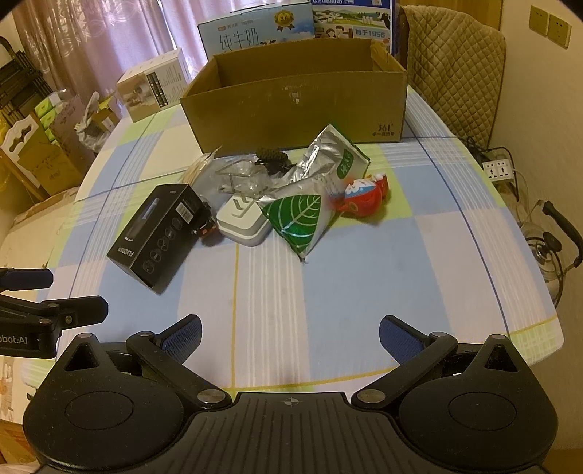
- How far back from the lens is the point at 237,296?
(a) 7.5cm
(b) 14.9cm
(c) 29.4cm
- (c) 29.4cm
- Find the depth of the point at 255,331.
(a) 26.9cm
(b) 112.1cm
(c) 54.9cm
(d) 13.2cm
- (a) 26.9cm
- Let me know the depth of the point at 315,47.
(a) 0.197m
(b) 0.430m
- (b) 0.430m
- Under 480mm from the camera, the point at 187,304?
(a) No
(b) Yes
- (b) Yes
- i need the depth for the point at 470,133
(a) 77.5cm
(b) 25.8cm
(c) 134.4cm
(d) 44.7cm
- (a) 77.5cm
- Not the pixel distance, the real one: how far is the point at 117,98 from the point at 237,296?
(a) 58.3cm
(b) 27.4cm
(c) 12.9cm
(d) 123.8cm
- (d) 123.8cm
